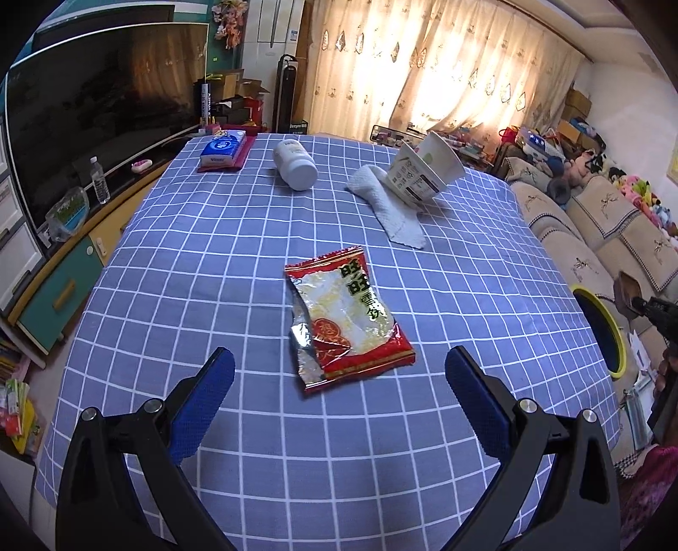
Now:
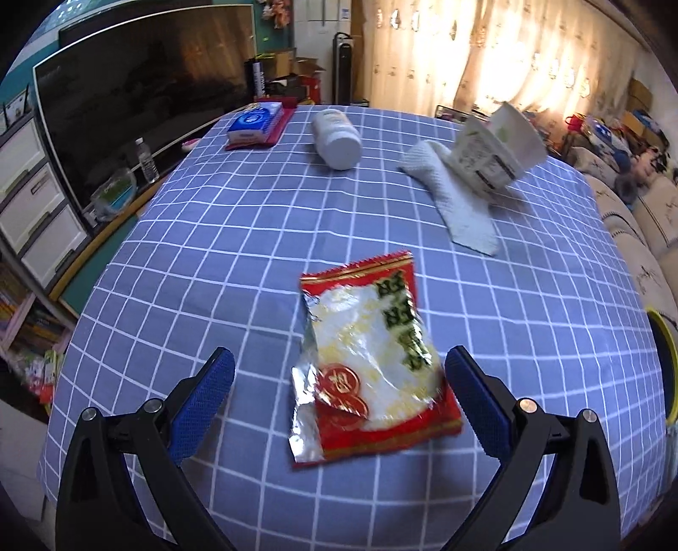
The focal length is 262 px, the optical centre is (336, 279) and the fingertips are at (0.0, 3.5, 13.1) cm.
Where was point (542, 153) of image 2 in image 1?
[461, 170]
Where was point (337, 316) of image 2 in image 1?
[316, 290]
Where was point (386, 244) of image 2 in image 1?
[341, 244]
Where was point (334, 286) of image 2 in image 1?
[310, 272]
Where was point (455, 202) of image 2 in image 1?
[390, 212]
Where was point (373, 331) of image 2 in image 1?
[342, 298]
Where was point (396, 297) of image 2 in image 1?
[355, 275]
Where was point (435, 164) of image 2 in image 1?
[374, 184]
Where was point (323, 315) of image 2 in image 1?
[306, 290]
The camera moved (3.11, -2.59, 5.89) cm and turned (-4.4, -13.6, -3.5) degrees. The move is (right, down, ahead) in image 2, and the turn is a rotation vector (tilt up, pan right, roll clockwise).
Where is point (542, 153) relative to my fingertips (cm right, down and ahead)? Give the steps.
In image 1: (461, 170)
Lens distortion: too large to triangulate
Depth ≈ 17.3 cm
Right of the camera ≈ 20.1 cm
Down from the camera ≈ -12.3 cm
From the fingertips = (right, down, depth) - fingertips = (20.1, -12.3, 17.3) - (0.0, 3.5, 13.1) = (20.1, -15.8, 4.2) cm
Between the fingers? no
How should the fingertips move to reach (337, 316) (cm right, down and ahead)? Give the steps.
In image 1: (316, 290)
Lens distortion: small
With the camera's turn undone = (316, 290) rotated by (4.4, 13.6, 3.5) degrees = (379, 270)
Parallax in y = 270 - 316 = -46 px
Pixels from centre = 270 - 279 = -9 px
Depth = (focal length * move down - pixels from centre * move ahead) / parallax = (262 * (-2.59) - (-9) * 5.89) / (-46) = (-678.58 - (-53.01)) / (-46) = -625.57 / (-46) = 13.6 cm
Right of the camera = (x - centre x) * depth / focal length = (337 - 336) * 13.6 / 262 = 0.1 cm
Down from the camera = (y - centre y) * depth / focal length = (316 - 279) * 13.6 / 262 = 1.9 cm
From the fingertips = (right, down, depth) - fingertips = (0.1, 1.9, 13.6) - (0.0, 3.5, 13.1) = (0.1, -1.6, 0.5) cm
Between the fingers? maybe
